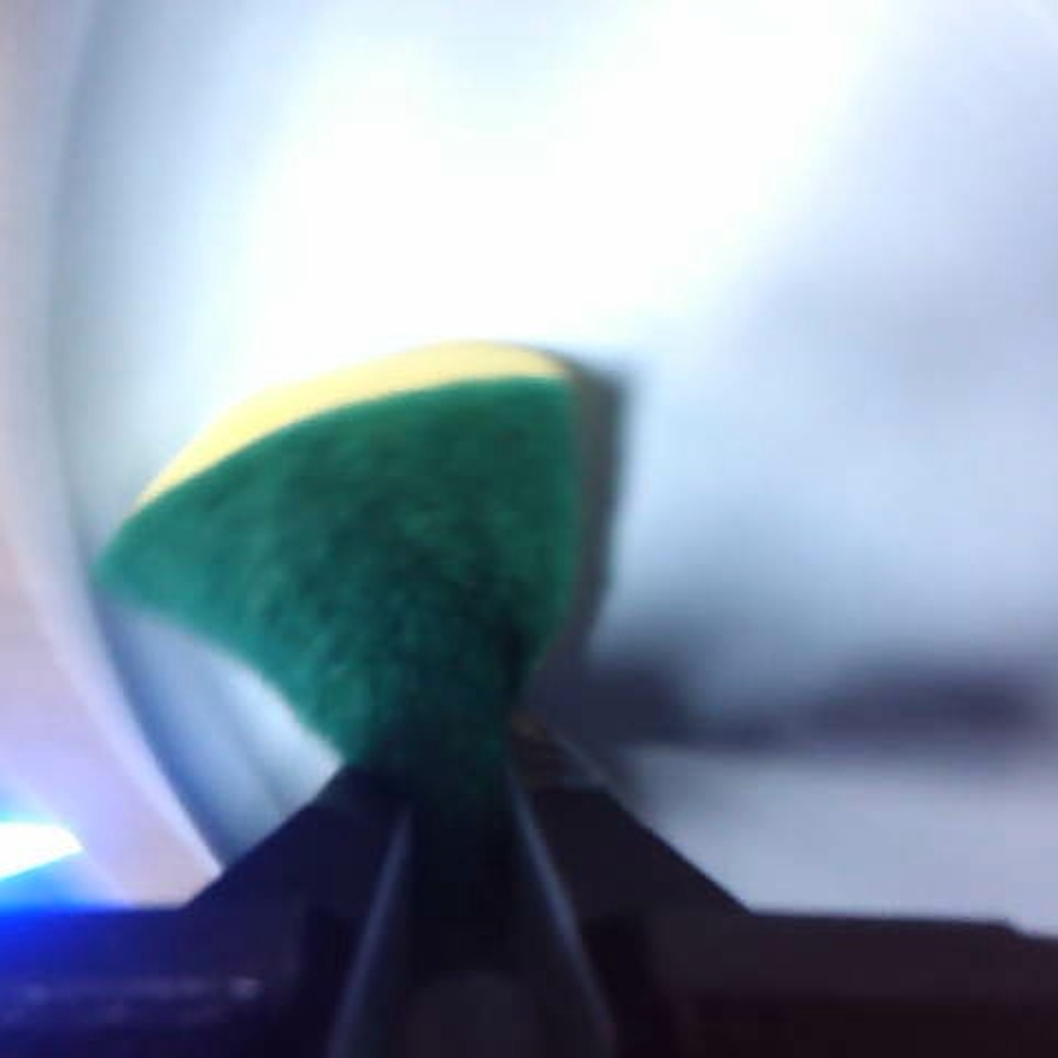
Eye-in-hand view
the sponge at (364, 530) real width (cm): 6.1
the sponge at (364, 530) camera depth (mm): 141
